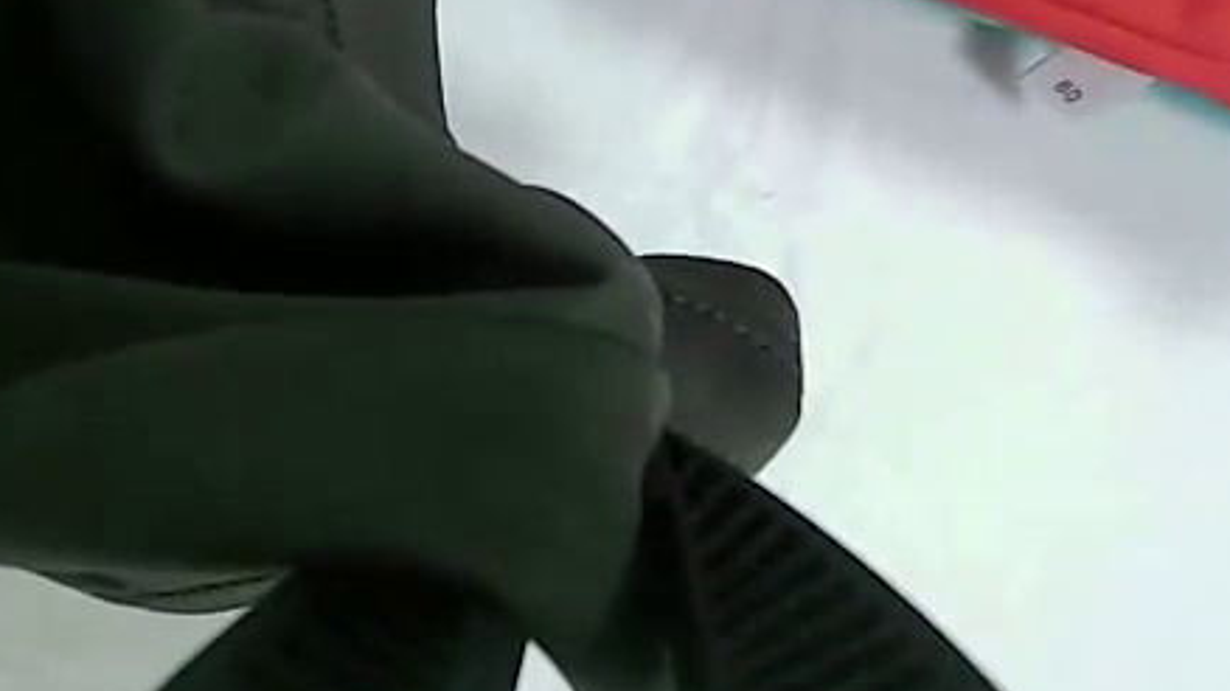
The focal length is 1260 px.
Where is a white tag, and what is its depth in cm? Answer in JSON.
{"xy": [1071, 80], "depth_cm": 21.7}
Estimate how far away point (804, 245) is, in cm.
21.2
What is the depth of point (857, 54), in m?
0.214
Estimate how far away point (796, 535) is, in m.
0.116
